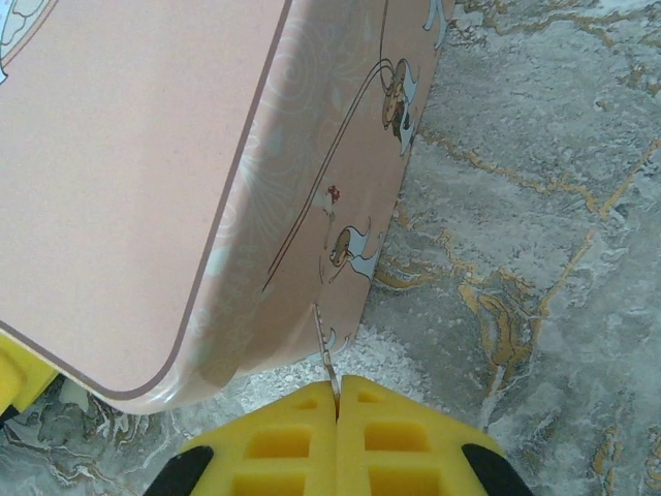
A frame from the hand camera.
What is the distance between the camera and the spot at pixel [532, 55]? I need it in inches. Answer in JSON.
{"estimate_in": 5.3}
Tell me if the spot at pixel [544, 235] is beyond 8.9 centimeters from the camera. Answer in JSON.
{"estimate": true}
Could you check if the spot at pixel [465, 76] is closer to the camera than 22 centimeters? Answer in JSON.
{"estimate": true}
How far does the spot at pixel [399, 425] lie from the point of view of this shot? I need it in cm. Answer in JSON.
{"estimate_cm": 7.2}
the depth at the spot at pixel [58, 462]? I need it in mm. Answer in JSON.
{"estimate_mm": 194}
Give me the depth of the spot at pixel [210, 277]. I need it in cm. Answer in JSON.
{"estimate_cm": 6.7}
